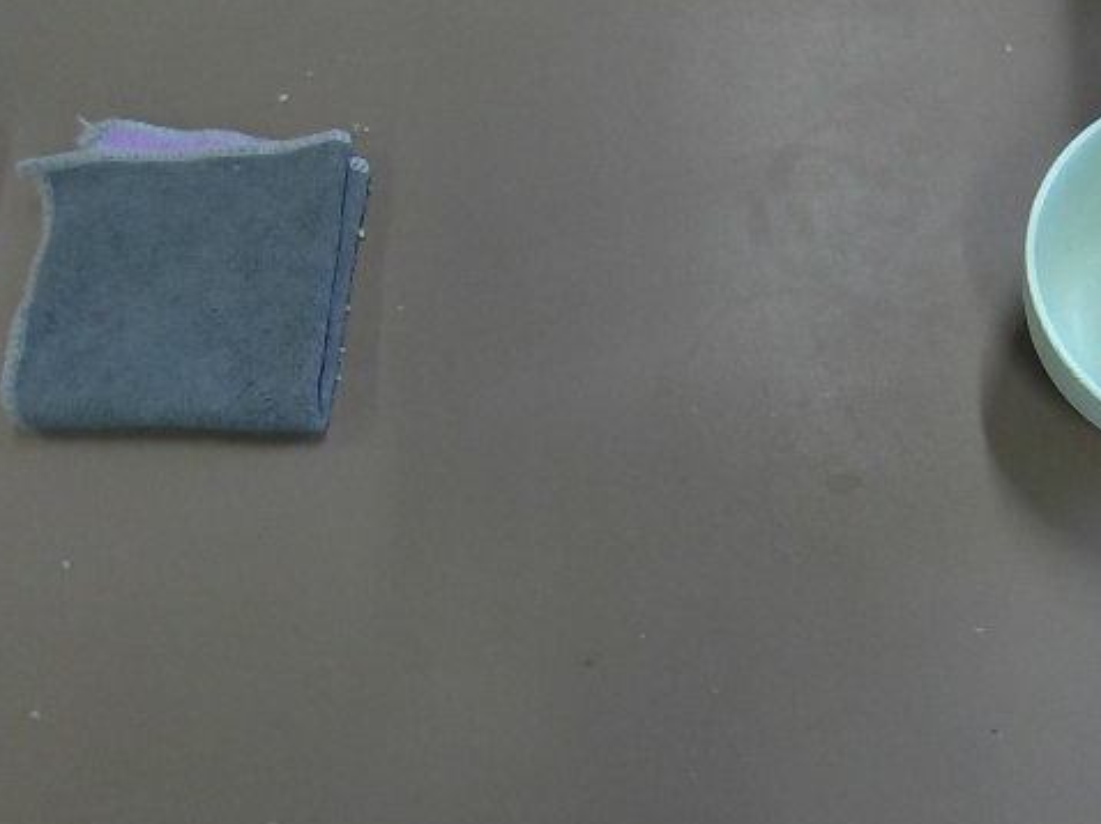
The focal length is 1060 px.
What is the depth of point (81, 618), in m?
0.39
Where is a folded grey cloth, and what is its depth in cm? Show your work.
Position in the image: (183, 286)
Edge pixels: (31, 273), (350, 287)
Size in the image = √((350 - 31)² + (287 - 273)²) = 319 px
Actual size ≈ 12.7 cm
Distance from the camera = focal length · actual size / size in the image = 1060 · 12.7 / 319 = 42.2 cm
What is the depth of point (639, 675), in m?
0.37
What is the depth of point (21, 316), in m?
0.41
